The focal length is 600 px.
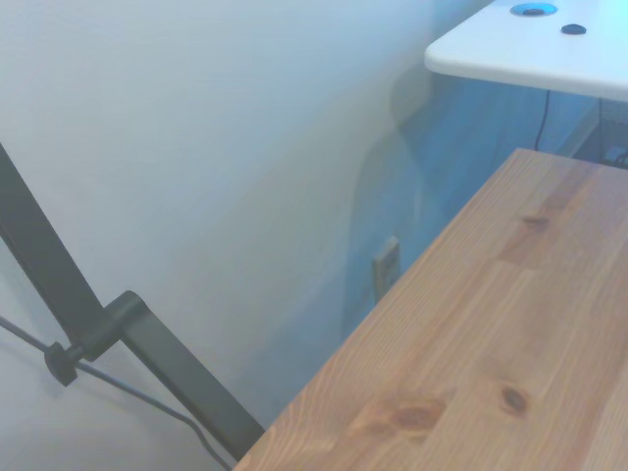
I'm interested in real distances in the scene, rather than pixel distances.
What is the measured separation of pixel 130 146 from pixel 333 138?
1.154 feet

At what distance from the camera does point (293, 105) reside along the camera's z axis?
2.538ft

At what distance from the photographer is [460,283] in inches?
18.44

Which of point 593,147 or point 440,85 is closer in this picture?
point 440,85

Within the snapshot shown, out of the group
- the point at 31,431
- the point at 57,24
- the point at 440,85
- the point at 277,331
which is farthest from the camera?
the point at 440,85

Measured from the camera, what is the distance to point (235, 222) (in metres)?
0.747

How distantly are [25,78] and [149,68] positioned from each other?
125 millimetres

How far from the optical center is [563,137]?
6.208ft

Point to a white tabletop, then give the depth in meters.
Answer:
(529,48), 0.783 meters

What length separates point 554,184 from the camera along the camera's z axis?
1.835 feet

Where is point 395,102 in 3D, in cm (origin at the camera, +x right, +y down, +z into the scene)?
(13.6, -22.2, 98.4)

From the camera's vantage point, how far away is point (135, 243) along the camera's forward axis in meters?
0.629

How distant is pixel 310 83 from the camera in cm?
78.8

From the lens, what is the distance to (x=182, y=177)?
654 millimetres

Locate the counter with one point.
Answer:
(509, 335)

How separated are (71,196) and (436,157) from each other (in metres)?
0.787

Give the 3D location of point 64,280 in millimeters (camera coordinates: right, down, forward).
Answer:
(-162, 27, 397)

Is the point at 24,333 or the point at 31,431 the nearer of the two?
the point at 24,333

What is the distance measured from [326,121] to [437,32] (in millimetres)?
326

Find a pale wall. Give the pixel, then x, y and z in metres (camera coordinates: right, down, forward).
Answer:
(195, 147), at (-0.127, -0.099, 0.657)
